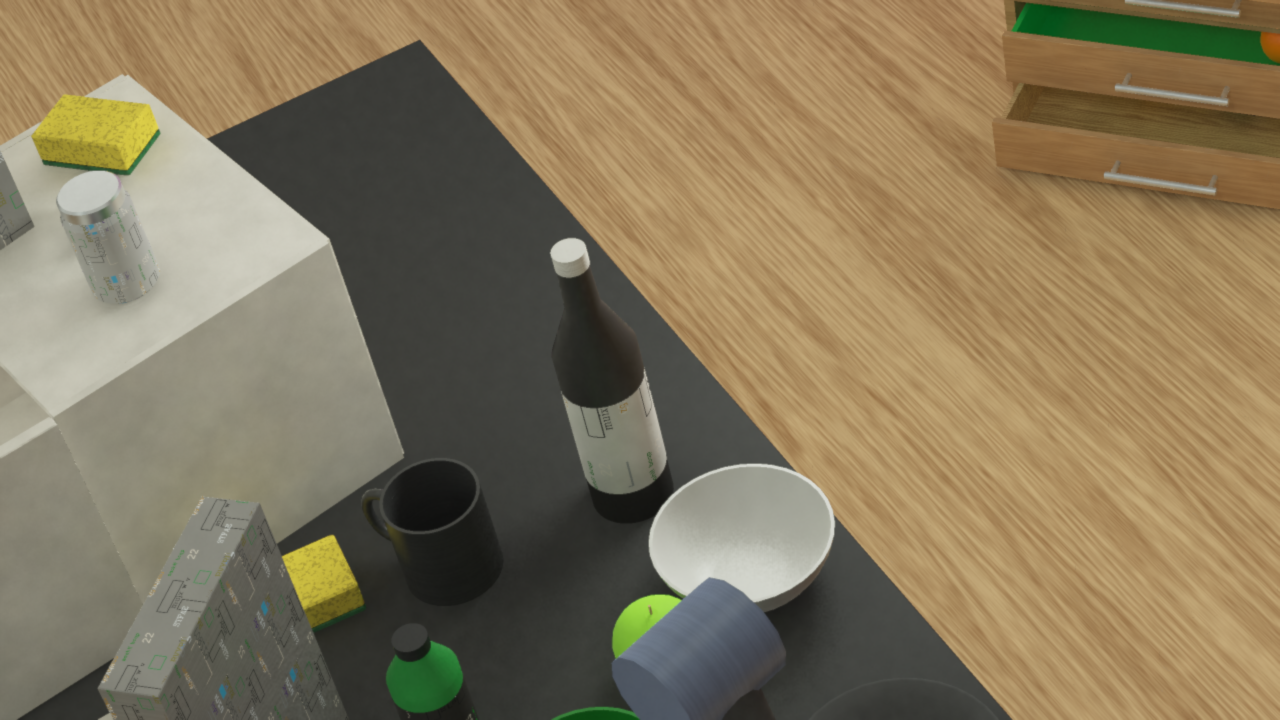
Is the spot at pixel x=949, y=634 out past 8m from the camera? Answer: No.
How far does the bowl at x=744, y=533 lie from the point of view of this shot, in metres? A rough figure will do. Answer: 2.3m.
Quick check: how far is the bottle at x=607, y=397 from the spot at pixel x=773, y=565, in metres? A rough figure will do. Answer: 0.2m.
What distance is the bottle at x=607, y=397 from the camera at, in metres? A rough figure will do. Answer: 2.3m.
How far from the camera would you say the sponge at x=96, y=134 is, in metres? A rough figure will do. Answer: 2.4m.
